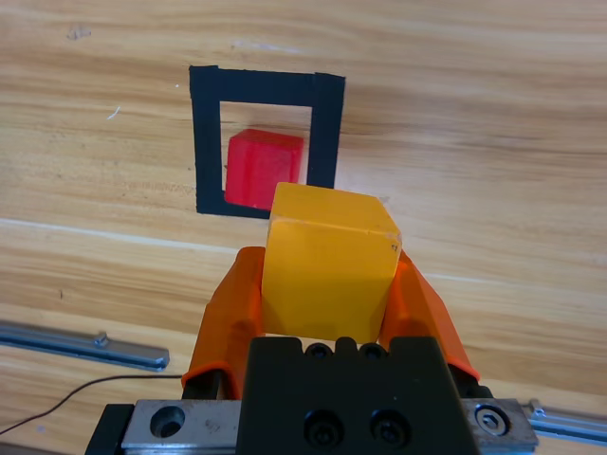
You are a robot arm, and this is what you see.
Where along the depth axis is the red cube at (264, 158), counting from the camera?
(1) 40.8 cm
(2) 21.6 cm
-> (2) 21.6 cm
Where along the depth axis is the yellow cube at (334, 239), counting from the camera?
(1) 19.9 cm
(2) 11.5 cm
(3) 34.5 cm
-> (2) 11.5 cm
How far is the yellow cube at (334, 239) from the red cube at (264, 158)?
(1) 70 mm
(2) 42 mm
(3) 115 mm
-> (3) 115 mm
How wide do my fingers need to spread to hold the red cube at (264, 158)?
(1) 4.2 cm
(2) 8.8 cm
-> (1) 4.2 cm
